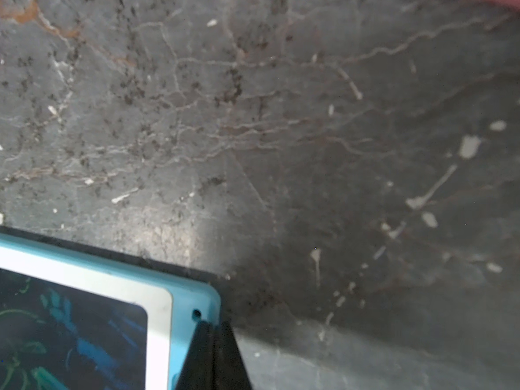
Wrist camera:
To grab the blue tablet near (161,340), do I steer left or right? left
wrist view, how much up or down to line the jaws with the blue tablet near (161,340) (meters)? Just the number. Use signs: + is down. +0.011
